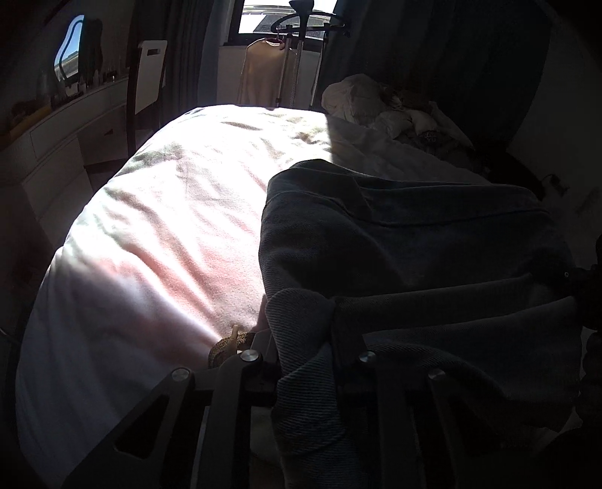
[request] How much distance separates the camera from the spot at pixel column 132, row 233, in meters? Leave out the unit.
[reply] 0.232
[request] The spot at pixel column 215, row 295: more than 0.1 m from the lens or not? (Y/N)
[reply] Y.
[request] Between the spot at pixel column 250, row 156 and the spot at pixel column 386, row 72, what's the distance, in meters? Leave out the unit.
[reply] 1.435
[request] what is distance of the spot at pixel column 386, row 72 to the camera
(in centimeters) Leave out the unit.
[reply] 113.0
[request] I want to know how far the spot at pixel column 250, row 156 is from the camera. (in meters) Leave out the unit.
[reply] 0.387
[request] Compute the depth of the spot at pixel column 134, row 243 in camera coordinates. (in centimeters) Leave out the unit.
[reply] 22.3
